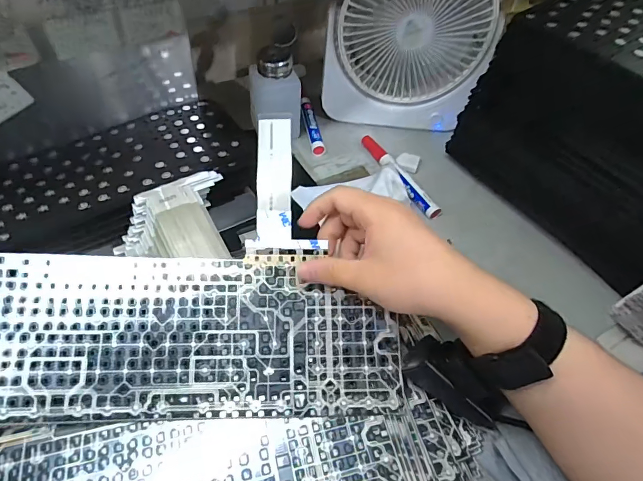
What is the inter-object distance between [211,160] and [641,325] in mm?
386

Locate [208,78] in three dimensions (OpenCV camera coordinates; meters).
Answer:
(-0.172, -0.245, 0.613)

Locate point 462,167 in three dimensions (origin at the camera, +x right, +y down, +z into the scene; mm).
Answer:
(166, -86, 498)

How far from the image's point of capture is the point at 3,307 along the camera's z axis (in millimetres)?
282

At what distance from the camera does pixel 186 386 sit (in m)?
0.29

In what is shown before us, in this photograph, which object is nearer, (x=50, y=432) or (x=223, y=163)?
(x=50, y=432)

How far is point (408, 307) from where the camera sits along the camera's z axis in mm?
280

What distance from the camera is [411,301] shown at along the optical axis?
0.28m

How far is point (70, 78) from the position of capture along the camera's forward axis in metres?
0.40

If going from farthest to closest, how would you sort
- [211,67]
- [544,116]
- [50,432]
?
[211,67], [544,116], [50,432]

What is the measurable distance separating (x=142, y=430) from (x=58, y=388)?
6.6 cm

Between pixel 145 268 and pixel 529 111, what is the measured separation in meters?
0.39

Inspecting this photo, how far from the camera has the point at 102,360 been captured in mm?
286

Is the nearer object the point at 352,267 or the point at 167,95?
the point at 352,267

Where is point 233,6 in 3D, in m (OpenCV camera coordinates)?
(-0.126, -0.329, 0.576)

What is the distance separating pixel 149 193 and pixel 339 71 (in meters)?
0.27

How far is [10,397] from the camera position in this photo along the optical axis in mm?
266

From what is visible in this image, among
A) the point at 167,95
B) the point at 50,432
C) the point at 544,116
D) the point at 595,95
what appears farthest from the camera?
the point at 167,95

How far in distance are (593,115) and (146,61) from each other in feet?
1.43

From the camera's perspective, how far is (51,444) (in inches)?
10.51

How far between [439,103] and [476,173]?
104 millimetres

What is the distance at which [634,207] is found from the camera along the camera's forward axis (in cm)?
36.2
